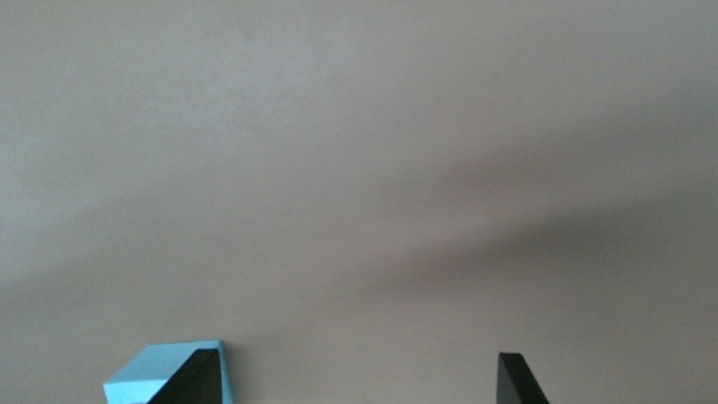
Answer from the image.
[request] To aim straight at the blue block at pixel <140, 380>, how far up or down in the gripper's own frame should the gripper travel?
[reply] Shift 10.0 cm down to line up.
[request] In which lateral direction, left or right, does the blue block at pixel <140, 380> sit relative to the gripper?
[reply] Pretty sure it's left.
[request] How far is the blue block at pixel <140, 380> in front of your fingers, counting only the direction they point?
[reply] 17.1 cm forward.
